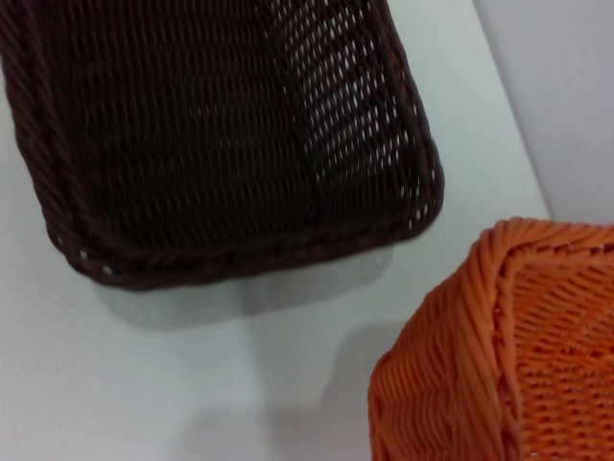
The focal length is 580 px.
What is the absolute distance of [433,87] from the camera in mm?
498

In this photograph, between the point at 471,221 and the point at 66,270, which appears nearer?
the point at 66,270

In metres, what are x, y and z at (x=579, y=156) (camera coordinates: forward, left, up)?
(0.532, -0.242, 0.069)

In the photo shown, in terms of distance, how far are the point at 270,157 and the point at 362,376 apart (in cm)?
15.5

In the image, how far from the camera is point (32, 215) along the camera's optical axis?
0.30m

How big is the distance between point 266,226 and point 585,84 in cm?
32.7

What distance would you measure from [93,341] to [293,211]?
146mm

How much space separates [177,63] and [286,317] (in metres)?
0.17

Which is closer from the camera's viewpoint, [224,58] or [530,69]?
[224,58]

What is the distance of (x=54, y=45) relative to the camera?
332 mm

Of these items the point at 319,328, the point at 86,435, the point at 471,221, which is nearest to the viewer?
the point at 86,435

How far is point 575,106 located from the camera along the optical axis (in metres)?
0.52

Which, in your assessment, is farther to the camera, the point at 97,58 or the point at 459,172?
the point at 459,172

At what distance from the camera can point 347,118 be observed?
1.262ft

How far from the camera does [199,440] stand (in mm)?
311

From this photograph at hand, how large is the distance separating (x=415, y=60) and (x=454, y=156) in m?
0.09

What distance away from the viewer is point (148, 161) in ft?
1.12

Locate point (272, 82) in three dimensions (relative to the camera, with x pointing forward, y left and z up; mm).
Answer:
(407, 28, 105)

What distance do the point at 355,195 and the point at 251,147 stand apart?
0.07 metres

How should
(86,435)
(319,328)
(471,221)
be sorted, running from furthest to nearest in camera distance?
(471,221) → (319,328) → (86,435)

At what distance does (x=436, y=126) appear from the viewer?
48.5cm

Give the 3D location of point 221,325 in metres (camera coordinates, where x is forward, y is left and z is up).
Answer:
(0.336, 0.053, -0.054)

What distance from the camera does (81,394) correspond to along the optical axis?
289 millimetres
